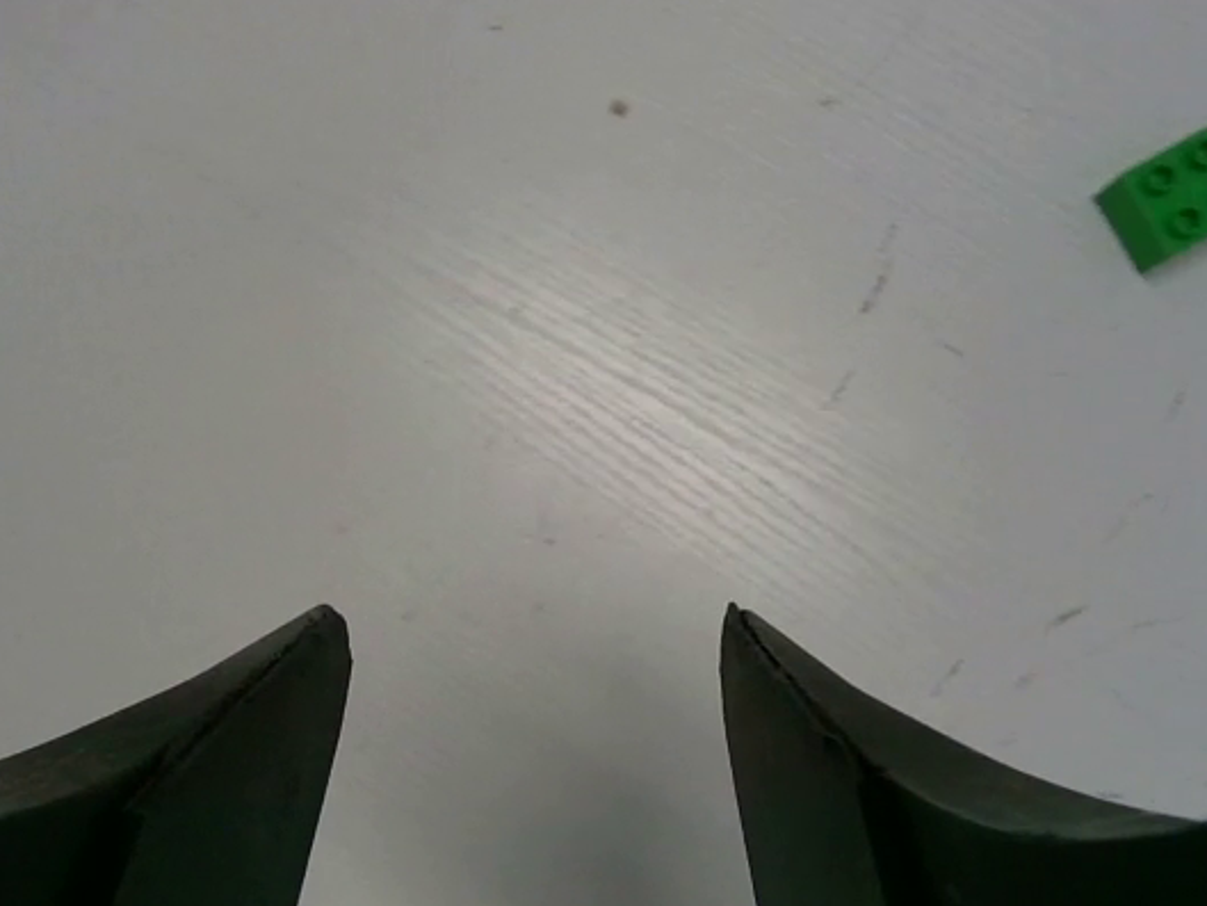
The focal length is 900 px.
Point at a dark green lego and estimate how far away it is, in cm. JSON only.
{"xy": [1180, 197], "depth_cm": 28.1}
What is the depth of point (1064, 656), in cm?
29.6
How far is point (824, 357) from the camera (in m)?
0.309
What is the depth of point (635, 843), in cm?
30.9
